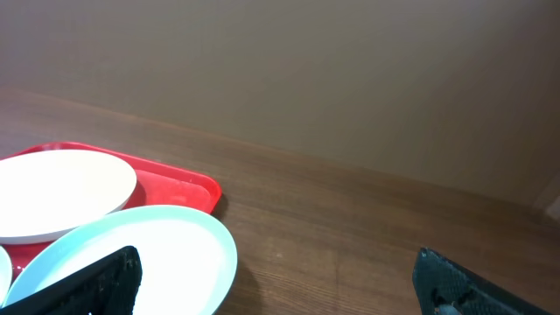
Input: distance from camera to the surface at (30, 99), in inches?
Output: Close to 23.3 inches.
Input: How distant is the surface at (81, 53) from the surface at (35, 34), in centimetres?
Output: Straight line: 10.2 centimetres.
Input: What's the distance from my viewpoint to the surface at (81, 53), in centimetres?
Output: I'd estimate 59.7 centimetres.
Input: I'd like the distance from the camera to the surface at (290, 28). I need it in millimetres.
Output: About 514 millimetres from the camera.
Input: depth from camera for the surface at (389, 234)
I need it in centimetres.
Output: It's roughly 43.3 centimetres from the lens.
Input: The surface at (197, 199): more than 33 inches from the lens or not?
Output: Nope
